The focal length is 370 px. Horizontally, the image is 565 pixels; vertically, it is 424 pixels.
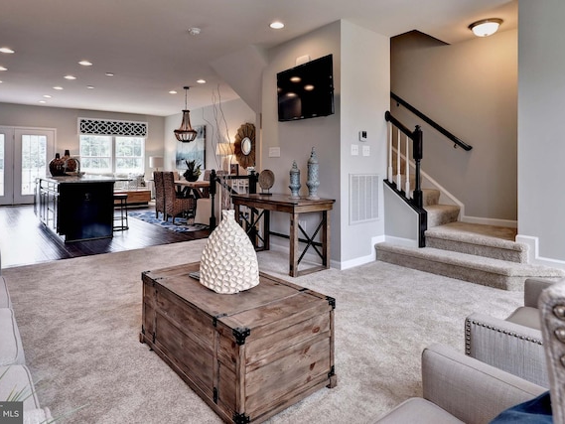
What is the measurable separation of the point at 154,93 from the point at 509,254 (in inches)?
295

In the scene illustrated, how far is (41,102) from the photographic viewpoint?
9541 millimetres

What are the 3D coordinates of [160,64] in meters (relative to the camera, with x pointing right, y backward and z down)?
(-1.93, -5.79, -2.33)

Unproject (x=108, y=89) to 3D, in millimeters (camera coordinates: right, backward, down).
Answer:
(-3709, -7799, -2605)

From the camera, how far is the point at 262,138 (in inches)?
204

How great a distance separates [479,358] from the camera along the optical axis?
139 centimetres

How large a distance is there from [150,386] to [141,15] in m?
3.71

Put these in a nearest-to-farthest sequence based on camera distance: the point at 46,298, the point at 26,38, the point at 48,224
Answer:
the point at 46,298 < the point at 26,38 < the point at 48,224

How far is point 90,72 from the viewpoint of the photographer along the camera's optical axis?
634cm

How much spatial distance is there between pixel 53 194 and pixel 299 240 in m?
4.14

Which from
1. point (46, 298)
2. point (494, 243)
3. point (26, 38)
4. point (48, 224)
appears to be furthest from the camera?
point (48, 224)

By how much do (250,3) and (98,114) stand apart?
8.99 meters

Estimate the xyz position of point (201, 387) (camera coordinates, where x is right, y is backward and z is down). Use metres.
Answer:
(-0.38, -1.74, 0.83)

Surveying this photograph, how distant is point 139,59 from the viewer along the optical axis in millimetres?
5526

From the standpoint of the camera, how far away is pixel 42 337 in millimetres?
2368

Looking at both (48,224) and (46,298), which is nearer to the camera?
(46,298)

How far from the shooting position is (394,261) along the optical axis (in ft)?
14.5

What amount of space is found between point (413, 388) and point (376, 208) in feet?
9.72

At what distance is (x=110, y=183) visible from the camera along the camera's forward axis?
5.86m

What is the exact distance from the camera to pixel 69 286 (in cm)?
344

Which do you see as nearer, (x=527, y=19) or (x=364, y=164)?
(x=527, y=19)

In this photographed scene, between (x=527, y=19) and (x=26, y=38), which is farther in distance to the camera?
(x=26, y=38)

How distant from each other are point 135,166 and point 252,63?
26.5 feet
